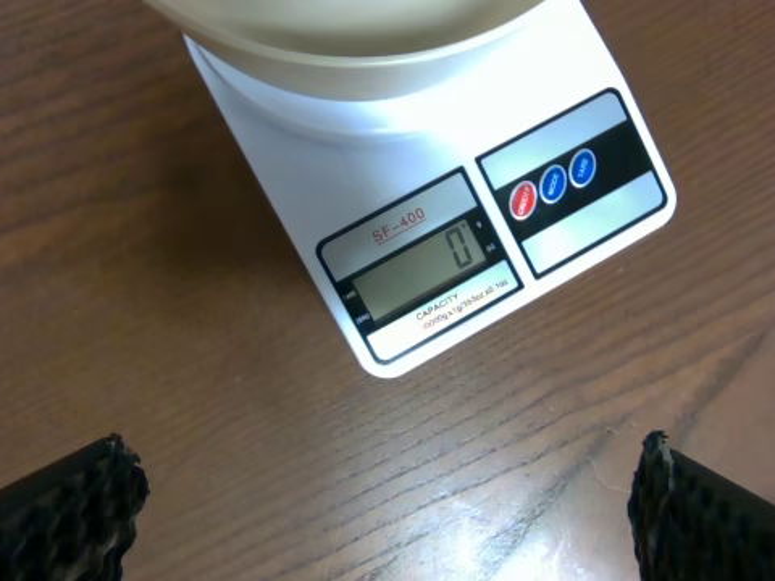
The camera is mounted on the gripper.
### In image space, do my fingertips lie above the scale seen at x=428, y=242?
no

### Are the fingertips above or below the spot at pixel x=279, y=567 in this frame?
above

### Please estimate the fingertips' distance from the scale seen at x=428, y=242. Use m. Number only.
0.13

